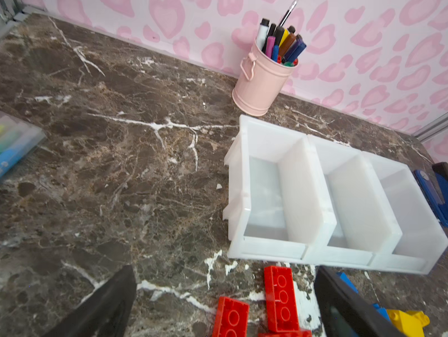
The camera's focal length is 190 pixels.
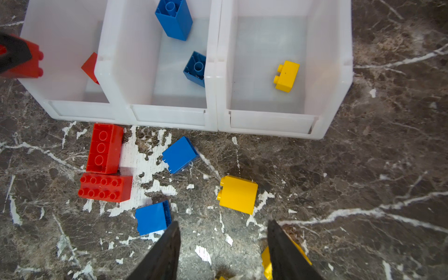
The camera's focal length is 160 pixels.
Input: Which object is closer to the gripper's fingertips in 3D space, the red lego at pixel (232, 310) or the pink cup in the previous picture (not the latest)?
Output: red lego
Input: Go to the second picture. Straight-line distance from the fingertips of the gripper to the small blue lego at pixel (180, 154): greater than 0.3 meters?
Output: No
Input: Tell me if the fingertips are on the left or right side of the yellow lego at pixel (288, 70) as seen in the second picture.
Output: left
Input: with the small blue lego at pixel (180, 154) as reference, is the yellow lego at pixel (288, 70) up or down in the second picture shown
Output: up
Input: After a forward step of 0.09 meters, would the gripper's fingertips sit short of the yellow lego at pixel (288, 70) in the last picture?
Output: Yes
